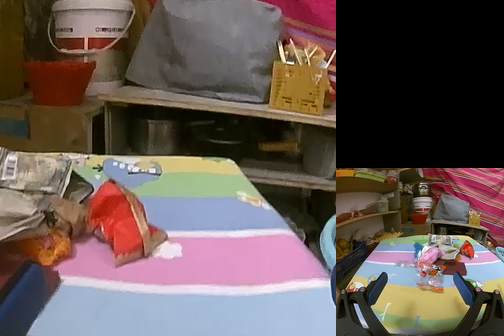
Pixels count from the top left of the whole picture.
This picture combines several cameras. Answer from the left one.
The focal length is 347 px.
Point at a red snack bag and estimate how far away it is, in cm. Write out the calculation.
Pixel: (120, 219)
Edges: (94, 191), (147, 256)
Apparent size = √((147 − 94)² + (256 − 191)²) = 84 px
Real size ≈ 8.9 cm
Depth = focal length × real size ÷ apparent size = 347 × 8.9 ÷ 84 = 36.8 cm
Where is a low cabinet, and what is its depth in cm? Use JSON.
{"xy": [230, 126], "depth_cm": 107.3}
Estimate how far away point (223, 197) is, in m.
0.511
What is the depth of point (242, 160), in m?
1.087
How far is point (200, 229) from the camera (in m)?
0.416
